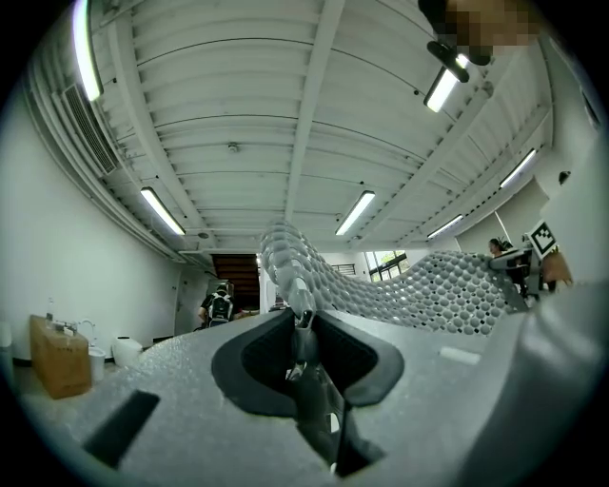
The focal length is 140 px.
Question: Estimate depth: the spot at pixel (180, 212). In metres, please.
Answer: 2.051 metres

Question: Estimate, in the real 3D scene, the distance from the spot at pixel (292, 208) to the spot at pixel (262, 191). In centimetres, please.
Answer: 53.0 centimetres

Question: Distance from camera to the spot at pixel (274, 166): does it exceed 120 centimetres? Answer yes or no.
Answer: Yes

